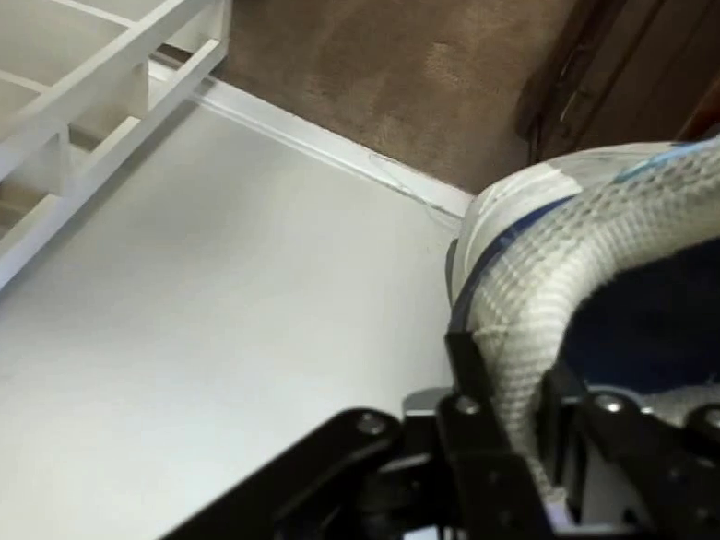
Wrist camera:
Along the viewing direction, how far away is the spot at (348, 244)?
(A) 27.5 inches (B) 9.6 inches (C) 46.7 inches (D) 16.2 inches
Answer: (C) 46.7 inches
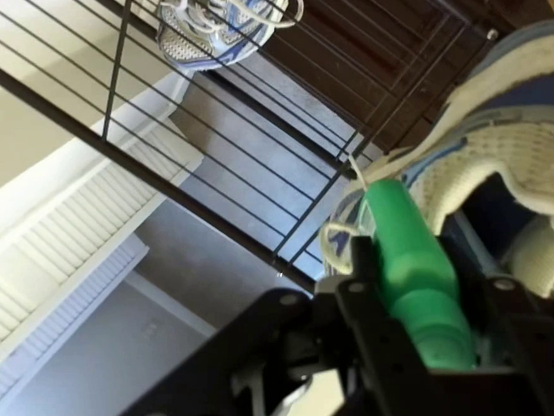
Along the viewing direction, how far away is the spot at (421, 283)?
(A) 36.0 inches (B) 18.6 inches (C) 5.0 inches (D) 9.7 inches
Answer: (C) 5.0 inches
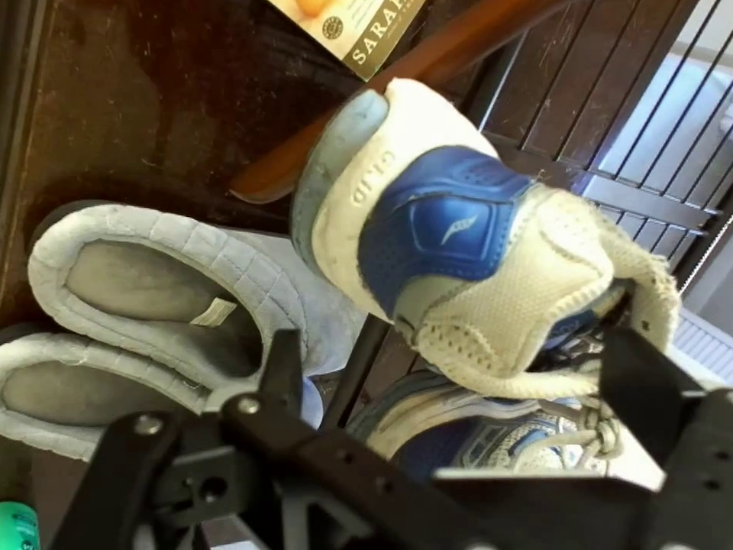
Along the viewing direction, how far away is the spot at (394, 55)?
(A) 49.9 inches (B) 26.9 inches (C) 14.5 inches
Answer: (C) 14.5 inches
